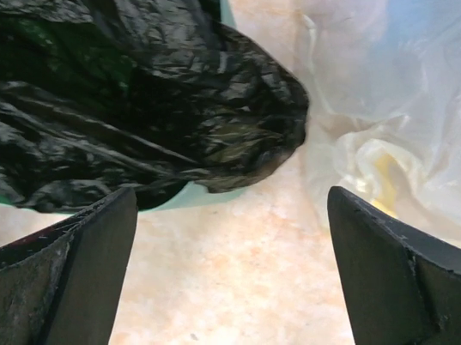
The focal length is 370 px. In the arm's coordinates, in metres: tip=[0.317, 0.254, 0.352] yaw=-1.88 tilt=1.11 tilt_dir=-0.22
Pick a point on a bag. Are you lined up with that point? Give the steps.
Bag: at (451, 68)
Going straight down, the gripper lands at: (284, 219)
Gap right in the picture ≈ 0.162 m
Gap up in the picture ≈ 0.126 m
Picture right, in the arm's axes = (cos(yaw), sin(yaw)) = (cos(-1.88), sin(-1.88)) = (-0.304, -0.953)
Picture up, in the arm's axes = (-sin(yaw), cos(yaw)) = (0.953, -0.304)
Move = gap right × picture right + gap up × picture up = 0.162 × (-0.304, -0.953) + 0.126 × (0.953, -0.304) = (0.071, -0.193) m
Goal = tip + move = (0.317, 0.254) + (0.071, -0.193) = (0.388, 0.061) m
Distance to move = √(0.071² + (-0.193)²) = 0.206 m
Lined up (within 0.02 m)? 0.206 ≥ 0.02, so no
